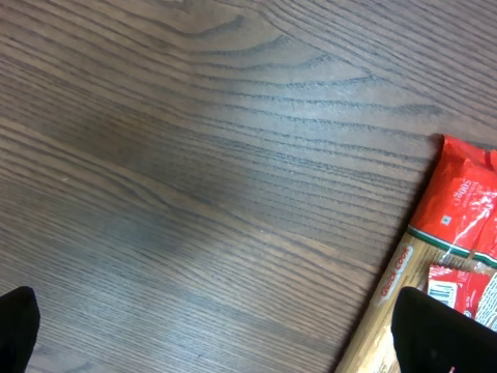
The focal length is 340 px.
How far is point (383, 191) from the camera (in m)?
0.239
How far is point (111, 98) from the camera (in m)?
0.226
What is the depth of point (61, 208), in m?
0.243
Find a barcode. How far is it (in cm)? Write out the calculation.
Position in the image: (442, 289)
Endpoints: (428, 292), (455, 295)
Size in the image = √((455 − 428)² + (295 − 292)²) = 27 px
Physical size ≈ 1.7 cm
Distance from the camera = focal length × physical size / size in the image = 340 × 1.7 / 27 = 21.4 cm
